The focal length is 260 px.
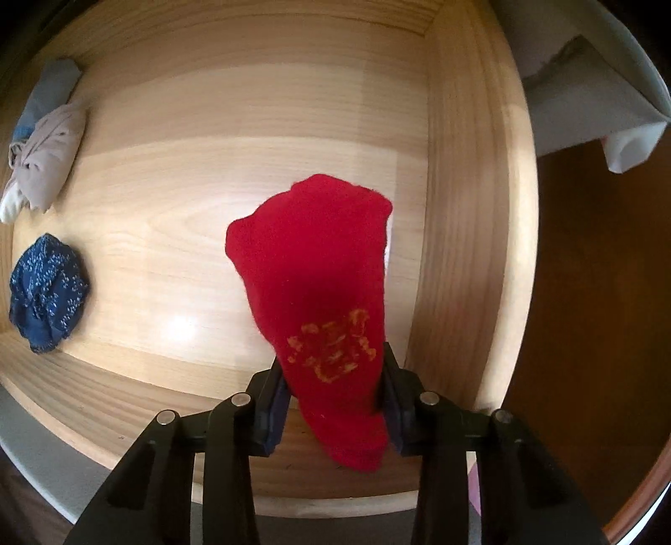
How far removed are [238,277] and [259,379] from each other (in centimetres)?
5.6

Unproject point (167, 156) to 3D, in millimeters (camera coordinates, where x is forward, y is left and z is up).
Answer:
(108, 93, 70)

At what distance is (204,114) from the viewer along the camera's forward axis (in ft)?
0.349

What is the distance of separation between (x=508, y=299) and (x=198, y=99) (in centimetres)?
17.4

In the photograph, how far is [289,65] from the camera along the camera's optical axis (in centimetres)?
10.6

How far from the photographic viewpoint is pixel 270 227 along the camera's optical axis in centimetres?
7.1

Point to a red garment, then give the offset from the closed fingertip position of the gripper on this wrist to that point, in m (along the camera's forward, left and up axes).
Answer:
(310,260), offset (-0.060, 0.008, 0.042)

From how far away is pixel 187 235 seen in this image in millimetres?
115

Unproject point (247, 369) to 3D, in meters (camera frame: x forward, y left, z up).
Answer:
(0.127, 0.047, -0.046)

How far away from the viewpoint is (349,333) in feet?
0.244

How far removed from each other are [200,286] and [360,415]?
9.7 centimetres

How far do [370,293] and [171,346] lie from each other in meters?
0.117

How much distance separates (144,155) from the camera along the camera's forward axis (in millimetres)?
106

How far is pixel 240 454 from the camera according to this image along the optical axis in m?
0.051

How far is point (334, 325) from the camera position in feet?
0.241

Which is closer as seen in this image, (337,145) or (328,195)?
(328,195)

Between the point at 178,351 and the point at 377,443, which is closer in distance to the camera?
the point at 377,443
